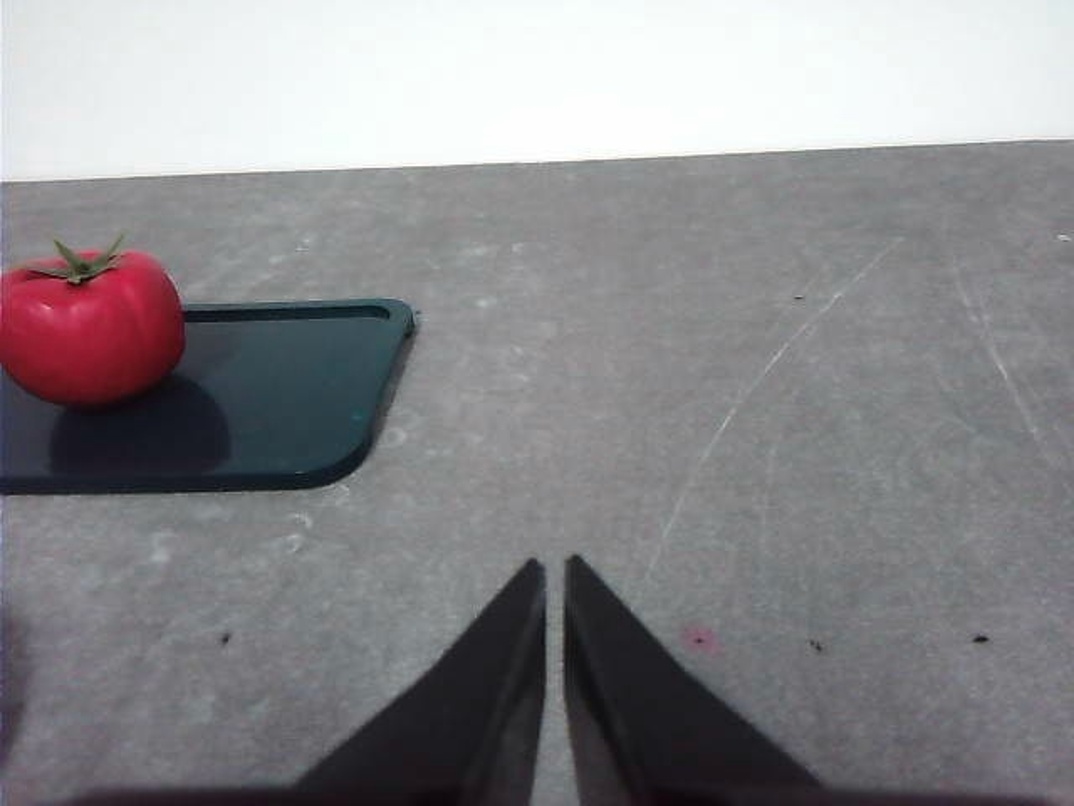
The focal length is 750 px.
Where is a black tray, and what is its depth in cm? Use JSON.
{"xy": [274, 398], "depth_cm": 36.7}
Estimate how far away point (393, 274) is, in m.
0.492
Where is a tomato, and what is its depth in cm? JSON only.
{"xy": [91, 319], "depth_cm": 33.7}
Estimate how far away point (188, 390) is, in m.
0.379
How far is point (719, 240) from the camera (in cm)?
51.4
